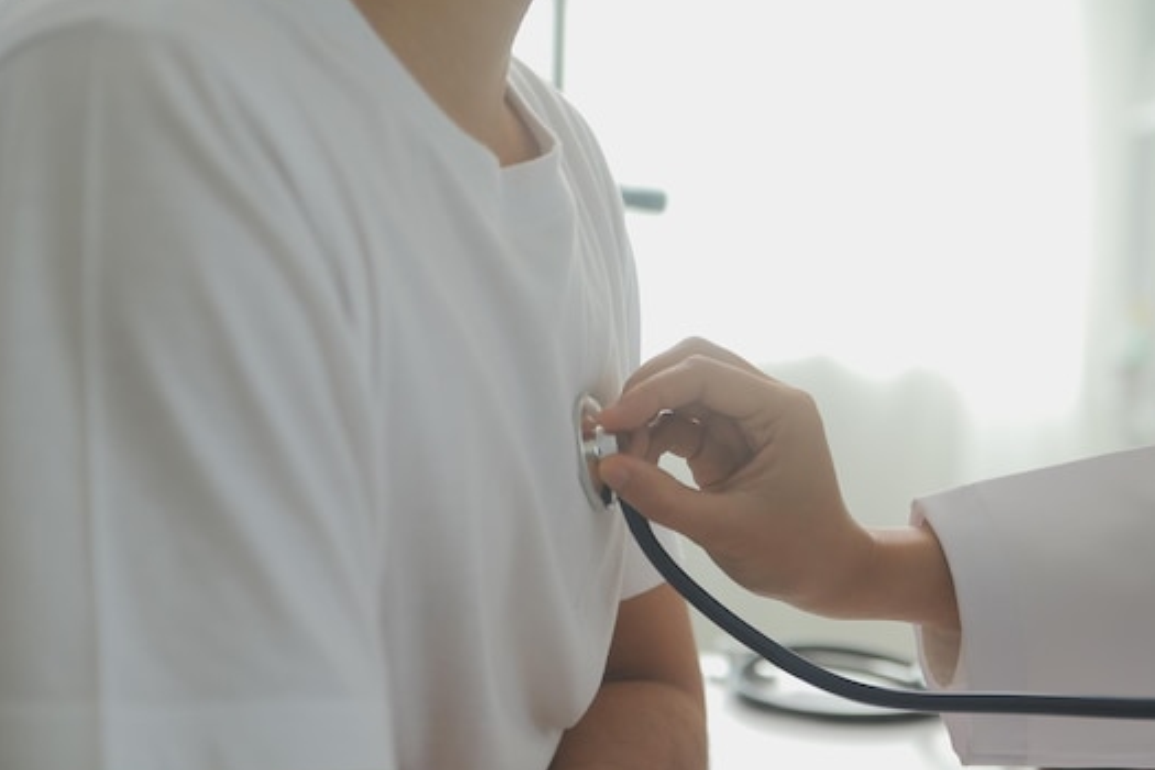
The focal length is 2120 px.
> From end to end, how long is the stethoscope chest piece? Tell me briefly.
5 cm end to end.
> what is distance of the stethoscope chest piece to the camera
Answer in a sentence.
The depth is 84 cm.
